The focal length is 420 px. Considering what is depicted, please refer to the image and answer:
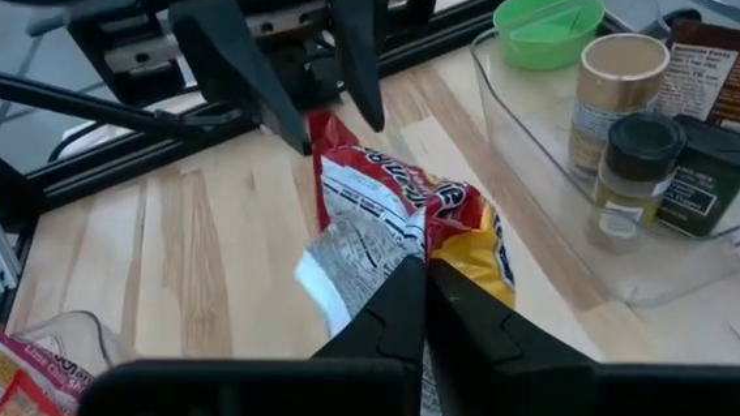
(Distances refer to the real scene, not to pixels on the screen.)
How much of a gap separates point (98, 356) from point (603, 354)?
0.356 meters

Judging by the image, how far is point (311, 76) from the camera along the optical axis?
1.765 feet

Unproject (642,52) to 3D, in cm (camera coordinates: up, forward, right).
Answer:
(11.6, 30.6, 20.4)

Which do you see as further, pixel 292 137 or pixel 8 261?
pixel 8 261

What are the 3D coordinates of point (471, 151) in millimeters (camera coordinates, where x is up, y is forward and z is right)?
(59, 442, 107)

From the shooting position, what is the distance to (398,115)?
19.95 inches

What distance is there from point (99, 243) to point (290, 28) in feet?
1.322

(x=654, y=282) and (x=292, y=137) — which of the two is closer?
(x=292, y=137)

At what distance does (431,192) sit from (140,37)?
16.4cm

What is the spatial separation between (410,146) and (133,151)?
1.211ft

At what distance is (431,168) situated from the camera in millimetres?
440

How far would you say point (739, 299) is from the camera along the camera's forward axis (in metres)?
0.290

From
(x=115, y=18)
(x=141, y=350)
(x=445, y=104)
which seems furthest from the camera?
(x=445, y=104)

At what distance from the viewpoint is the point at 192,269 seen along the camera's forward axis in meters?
0.435

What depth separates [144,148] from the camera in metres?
0.564

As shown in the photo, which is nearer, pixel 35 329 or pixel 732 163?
pixel 732 163

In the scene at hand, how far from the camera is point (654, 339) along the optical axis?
0.947ft

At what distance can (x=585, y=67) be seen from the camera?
0.309 meters

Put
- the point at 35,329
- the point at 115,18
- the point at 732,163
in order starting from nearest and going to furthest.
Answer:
1. the point at 115,18
2. the point at 732,163
3. the point at 35,329

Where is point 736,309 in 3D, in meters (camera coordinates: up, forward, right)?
(-0.072, 0.287, 0.258)

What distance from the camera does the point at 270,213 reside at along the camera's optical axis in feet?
1.499

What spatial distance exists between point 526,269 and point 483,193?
0.293ft

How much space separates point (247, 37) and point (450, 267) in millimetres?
148
